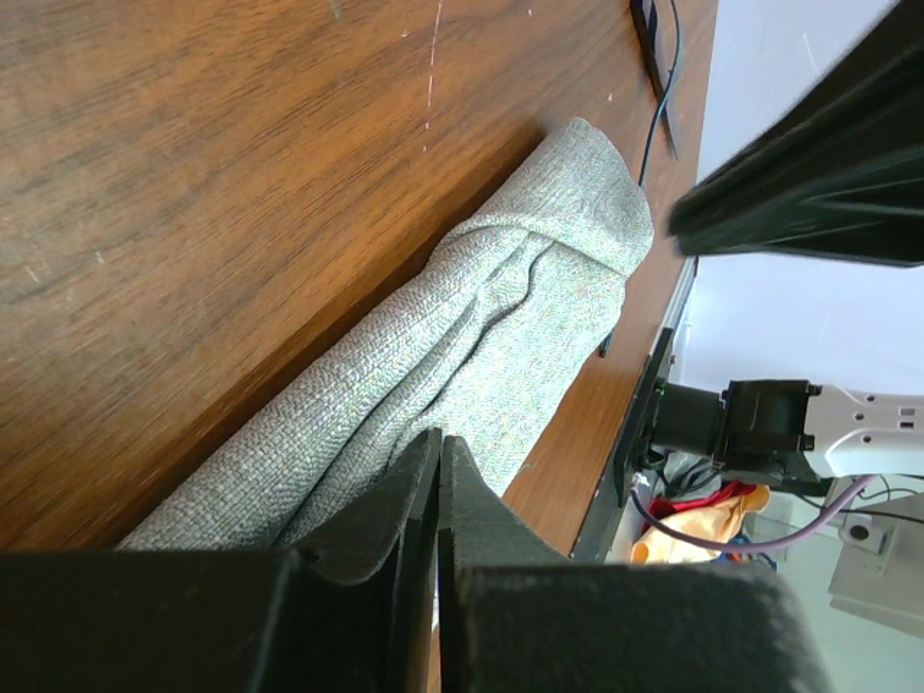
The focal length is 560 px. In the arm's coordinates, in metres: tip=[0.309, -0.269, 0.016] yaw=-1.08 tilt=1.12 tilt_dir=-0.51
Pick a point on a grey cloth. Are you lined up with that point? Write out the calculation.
Grey cloth: at (472, 352)
Spot straight below the gripper: (404, 433)
Gap right in the picture ~ 0.012 m
Gap up in the picture ~ 0.023 m
Picture right, in the arm's axes = (cos(yaw), sin(yaw)) = (cos(-1.08), sin(-1.08)) = (0.471, -0.882)
Picture up, in the arm's axes = (-sin(yaw), cos(yaw)) = (0.882, 0.471)
Move = gap right * picture right + gap up * picture up = 0.012 * (0.471, -0.882) + 0.023 * (0.882, 0.471) = (0.026, 0.000) m
New position = tip + move = (0.309, -0.269) + (0.026, 0.000) = (0.335, -0.269) m
Length of the move = sqrt(0.026**2 + 0.000**2) = 0.026 m
Lined up (within 0.02 m)? 0.026 >= 0.02, so no
